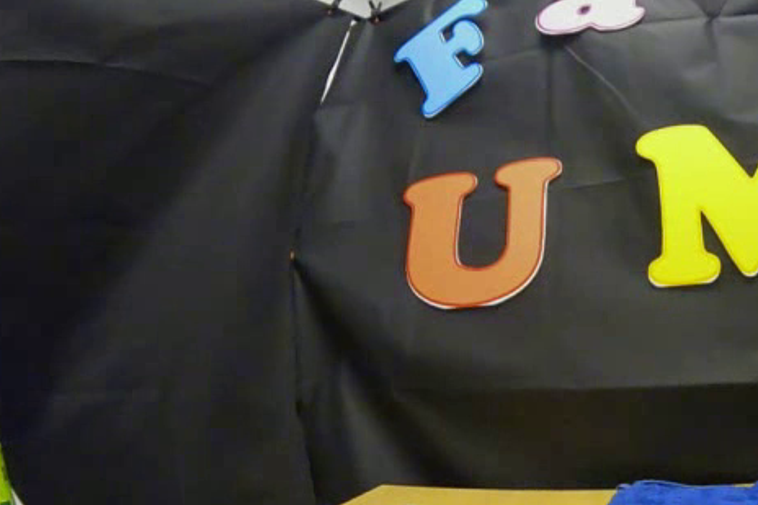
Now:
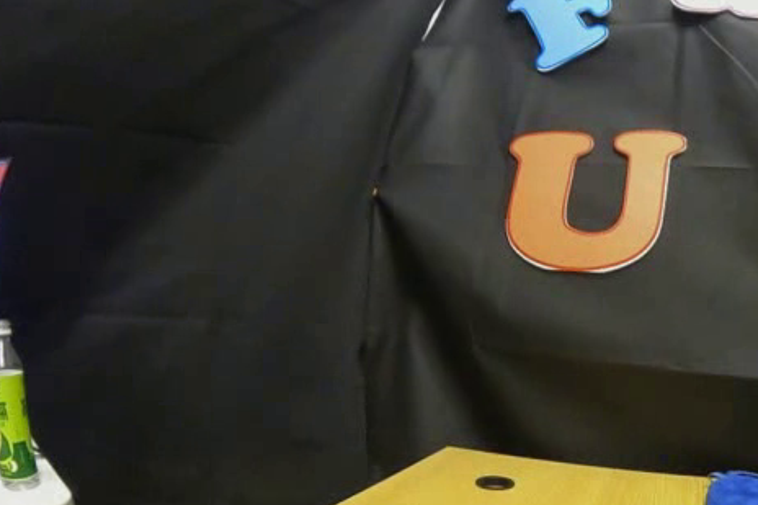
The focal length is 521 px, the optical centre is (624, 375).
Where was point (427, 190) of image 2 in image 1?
[335, 247]
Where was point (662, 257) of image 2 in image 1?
[548, 280]
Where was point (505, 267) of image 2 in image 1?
[409, 311]
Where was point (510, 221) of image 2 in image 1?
[409, 267]
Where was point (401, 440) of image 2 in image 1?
[345, 484]
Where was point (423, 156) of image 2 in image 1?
[331, 214]
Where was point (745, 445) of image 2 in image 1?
[661, 453]
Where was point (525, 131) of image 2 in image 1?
[416, 178]
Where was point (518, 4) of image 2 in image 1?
[403, 53]
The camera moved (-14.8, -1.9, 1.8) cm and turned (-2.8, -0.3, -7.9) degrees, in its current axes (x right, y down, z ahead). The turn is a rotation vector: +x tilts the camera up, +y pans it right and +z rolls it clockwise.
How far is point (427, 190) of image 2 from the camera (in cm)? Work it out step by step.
In image 1: (335, 247)
Lens distortion: too large to triangulate
Depth ≈ 84.4 cm
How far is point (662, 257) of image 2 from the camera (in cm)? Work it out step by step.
In image 1: (548, 280)
Lens distortion: too large to triangulate
Depth ≈ 78.1 cm
